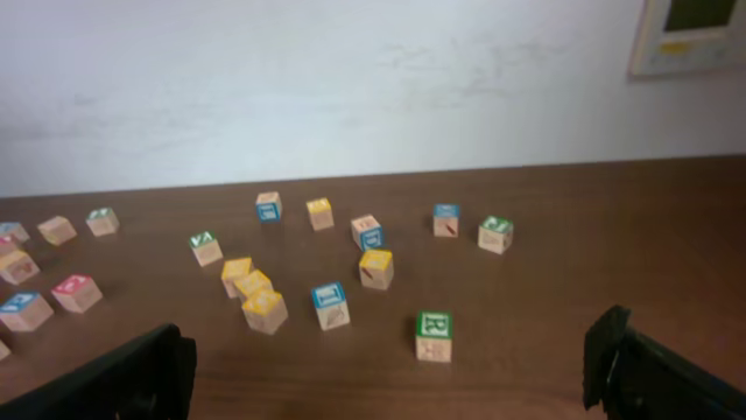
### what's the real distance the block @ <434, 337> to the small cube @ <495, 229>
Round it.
7 inches

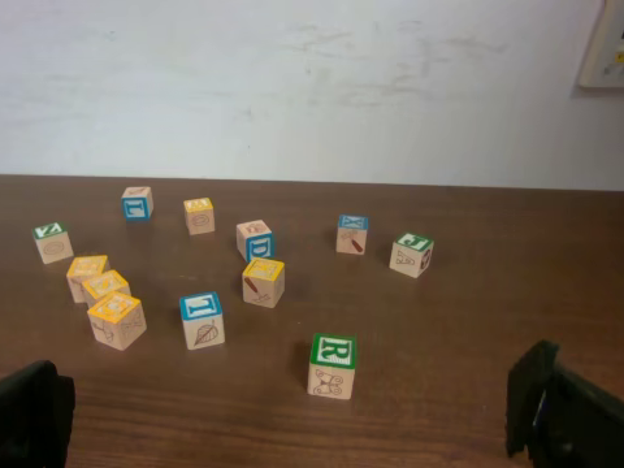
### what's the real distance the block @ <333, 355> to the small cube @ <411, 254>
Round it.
6 inches

